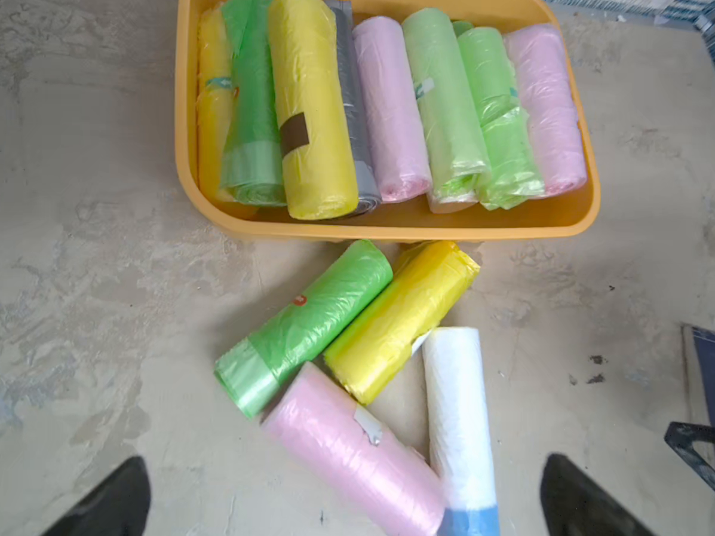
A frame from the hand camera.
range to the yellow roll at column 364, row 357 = 287 millimeters
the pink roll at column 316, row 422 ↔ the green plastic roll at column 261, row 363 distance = 52 millimeters
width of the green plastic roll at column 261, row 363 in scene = 39 millimeters
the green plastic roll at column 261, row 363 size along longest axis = 143 millimeters
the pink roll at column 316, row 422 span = 129 millimeters
